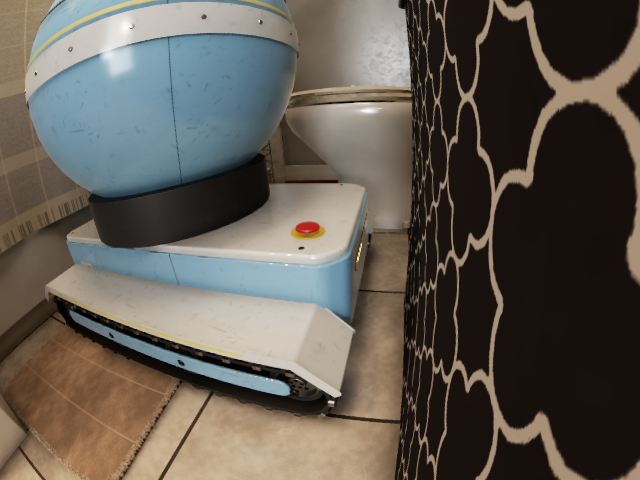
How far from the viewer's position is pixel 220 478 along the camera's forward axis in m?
0.255

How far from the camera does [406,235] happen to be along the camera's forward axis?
2.741ft

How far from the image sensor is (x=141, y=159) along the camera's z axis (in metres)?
0.314

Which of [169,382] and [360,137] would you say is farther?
[360,137]

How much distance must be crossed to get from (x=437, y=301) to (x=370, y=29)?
1366 mm

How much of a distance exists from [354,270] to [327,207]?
0.134 meters

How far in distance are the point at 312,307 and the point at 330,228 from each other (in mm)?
115

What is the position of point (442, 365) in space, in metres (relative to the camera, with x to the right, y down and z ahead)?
(0.067, 0.069, 0.138)

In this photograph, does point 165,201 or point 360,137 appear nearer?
point 165,201

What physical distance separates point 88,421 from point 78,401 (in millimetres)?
58

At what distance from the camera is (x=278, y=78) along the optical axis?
0.380m

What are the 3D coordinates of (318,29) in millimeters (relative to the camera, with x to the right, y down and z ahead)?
(-7, -1008, 1124)

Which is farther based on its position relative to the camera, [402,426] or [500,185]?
[402,426]

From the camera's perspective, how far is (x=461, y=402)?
0.092 m

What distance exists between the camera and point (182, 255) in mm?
385

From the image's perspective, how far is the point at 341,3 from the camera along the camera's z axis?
1.039m

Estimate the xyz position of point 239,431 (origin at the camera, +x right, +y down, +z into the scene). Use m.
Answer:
(-0.110, 0.262, 0.323)

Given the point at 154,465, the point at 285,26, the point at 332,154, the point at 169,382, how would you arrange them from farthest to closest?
the point at 332,154, the point at 169,382, the point at 285,26, the point at 154,465

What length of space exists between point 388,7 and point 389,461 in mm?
1551

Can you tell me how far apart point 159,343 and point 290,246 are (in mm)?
344

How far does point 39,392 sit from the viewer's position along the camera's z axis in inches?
12.11

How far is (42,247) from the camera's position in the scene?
0.509 m

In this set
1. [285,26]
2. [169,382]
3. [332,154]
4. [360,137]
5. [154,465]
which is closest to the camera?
[154,465]
